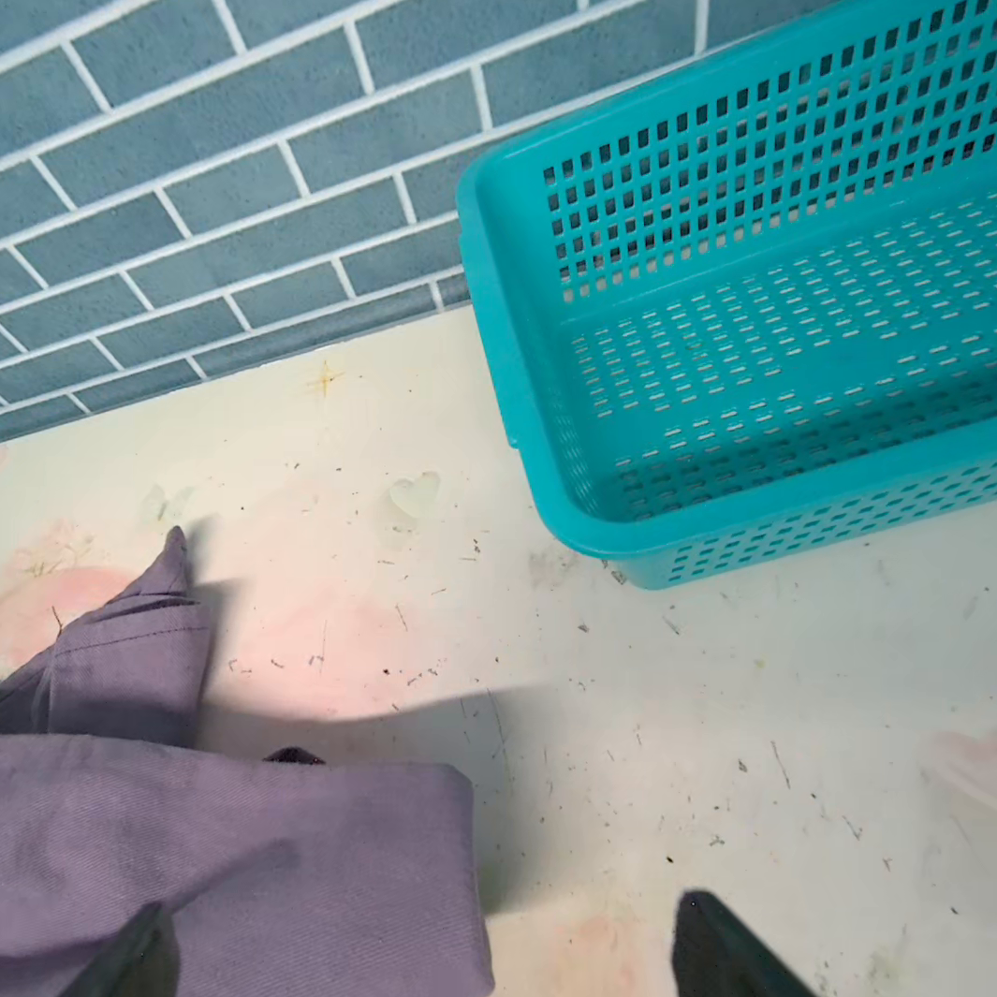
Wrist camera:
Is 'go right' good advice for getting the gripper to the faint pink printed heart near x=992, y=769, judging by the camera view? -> yes
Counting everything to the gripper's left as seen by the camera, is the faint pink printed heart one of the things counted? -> no
